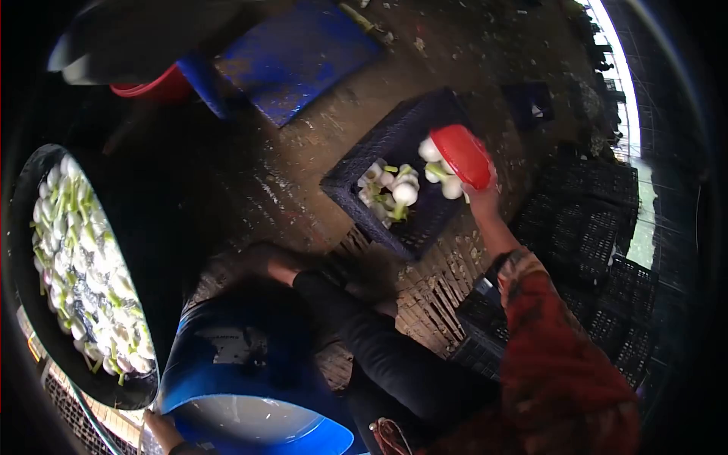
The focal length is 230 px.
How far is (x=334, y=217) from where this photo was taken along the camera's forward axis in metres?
0.738

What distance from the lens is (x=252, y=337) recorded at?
0.486 m

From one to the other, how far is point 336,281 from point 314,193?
12.10 inches

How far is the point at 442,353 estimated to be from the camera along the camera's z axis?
1239 mm

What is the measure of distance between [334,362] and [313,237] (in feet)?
1.901

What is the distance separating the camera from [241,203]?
2.024ft

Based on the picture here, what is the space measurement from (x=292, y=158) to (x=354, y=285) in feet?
1.615

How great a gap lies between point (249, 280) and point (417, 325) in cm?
80.5

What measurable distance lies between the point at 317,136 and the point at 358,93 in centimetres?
21.1

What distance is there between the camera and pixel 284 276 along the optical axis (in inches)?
24.61

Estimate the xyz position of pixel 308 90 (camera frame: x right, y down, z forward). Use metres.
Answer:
(-0.137, -0.358, 0.518)

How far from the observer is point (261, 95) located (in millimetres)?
479

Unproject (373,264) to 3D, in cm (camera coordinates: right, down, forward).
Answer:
(4.5, 13.0, 82.4)

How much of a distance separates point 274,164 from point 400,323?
83.7 cm

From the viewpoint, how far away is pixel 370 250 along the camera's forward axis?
81.5 centimetres

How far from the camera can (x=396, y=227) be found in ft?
2.470

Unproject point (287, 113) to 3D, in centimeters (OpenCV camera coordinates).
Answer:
(-18.8, -29.1, 51.9)

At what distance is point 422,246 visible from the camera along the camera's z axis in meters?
0.634
